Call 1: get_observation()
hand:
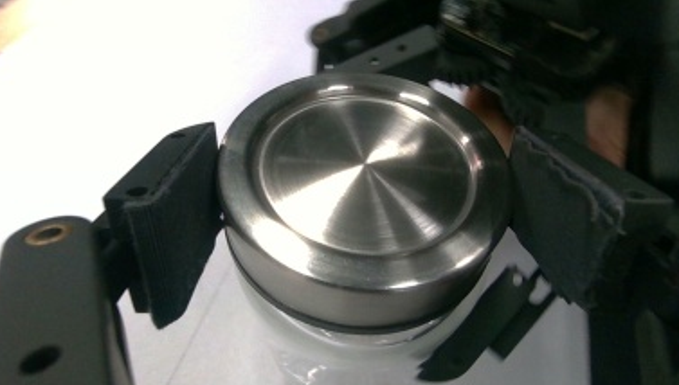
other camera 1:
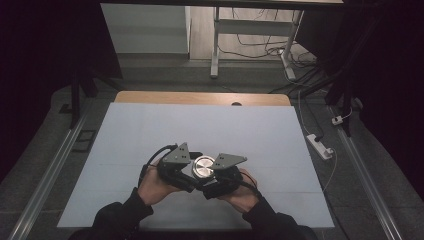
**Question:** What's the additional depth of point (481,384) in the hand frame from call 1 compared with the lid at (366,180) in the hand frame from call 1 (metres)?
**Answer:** Around 0.107 meters

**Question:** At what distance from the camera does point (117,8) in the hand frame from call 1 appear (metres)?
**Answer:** Around 0.403 meters

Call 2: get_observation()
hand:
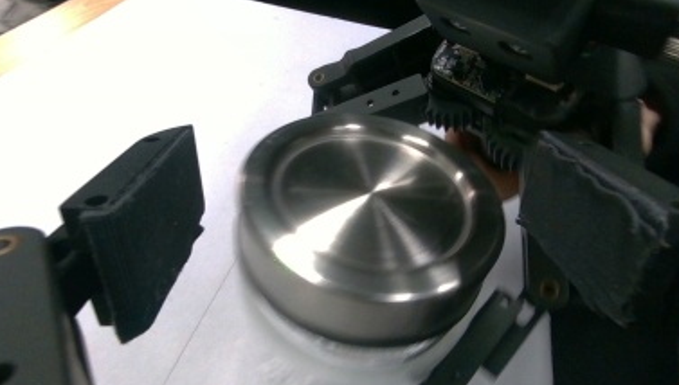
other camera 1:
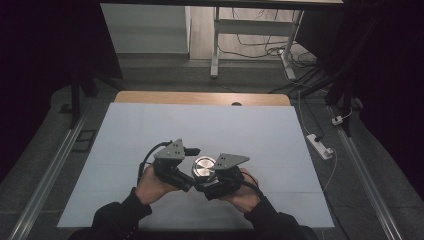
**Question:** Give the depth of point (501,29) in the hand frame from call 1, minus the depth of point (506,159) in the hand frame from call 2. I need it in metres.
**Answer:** -0.023 meters

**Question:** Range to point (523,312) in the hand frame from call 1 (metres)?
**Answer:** Around 0.111 meters

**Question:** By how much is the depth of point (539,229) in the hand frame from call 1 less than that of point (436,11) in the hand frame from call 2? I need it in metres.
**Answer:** 0.021 meters

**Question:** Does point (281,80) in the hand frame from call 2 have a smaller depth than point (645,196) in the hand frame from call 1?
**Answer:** No

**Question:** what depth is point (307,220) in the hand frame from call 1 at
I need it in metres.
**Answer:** Around 0.087 meters

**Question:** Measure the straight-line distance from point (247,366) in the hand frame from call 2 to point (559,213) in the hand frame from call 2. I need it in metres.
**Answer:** Around 0.189 meters

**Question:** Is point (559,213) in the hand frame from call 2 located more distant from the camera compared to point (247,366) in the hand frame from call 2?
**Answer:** No

